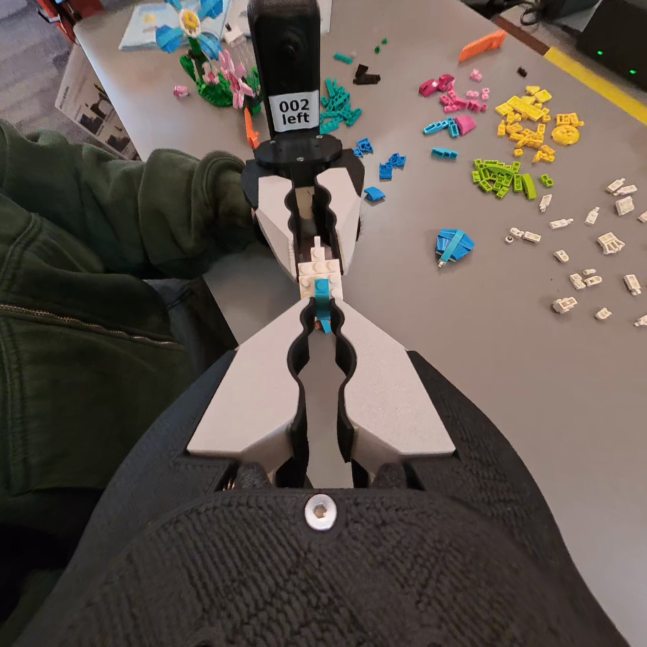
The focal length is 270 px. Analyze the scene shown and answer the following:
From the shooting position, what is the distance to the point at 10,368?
19.5 centimetres

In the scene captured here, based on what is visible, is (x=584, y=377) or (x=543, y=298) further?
(x=543, y=298)

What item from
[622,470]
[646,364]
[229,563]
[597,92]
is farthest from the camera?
[597,92]

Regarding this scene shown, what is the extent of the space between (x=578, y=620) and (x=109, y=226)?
1.433ft

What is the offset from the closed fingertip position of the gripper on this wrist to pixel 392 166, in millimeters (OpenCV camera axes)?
(91, -194, 206)

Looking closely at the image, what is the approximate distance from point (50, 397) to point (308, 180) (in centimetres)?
26.4

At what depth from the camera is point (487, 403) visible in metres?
0.27

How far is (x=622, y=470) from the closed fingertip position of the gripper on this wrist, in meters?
0.32

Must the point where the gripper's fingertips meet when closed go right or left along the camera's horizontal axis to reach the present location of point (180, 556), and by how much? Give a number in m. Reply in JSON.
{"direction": "left", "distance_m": 0.023}

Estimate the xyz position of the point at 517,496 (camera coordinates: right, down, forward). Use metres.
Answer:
(0.040, 0.036, 0.056)

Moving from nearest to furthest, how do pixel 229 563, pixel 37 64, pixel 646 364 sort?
pixel 229 563, pixel 646 364, pixel 37 64

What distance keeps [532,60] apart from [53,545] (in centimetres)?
75.7

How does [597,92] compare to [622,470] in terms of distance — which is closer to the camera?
[622,470]

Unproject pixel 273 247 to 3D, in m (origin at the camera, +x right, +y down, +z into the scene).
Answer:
(-0.032, -0.048, 0.172)

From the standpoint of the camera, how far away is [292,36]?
0.574 ft

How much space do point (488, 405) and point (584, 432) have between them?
8.4 centimetres

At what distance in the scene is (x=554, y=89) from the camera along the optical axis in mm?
376

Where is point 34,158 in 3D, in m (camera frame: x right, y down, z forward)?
(-0.293, -0.167, 0.275)

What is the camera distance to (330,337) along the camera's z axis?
0.998 ft

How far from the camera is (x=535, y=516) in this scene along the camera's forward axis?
53 mm

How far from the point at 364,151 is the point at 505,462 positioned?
16.34 inches

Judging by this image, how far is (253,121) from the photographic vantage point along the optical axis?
0.42 m

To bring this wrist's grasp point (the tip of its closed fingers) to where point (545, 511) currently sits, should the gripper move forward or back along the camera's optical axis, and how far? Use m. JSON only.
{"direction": "back", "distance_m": 0.099}

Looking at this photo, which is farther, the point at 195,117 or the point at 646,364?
the point at 195,117

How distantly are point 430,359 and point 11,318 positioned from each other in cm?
36.7

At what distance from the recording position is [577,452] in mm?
249

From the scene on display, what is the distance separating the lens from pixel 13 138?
0.27m
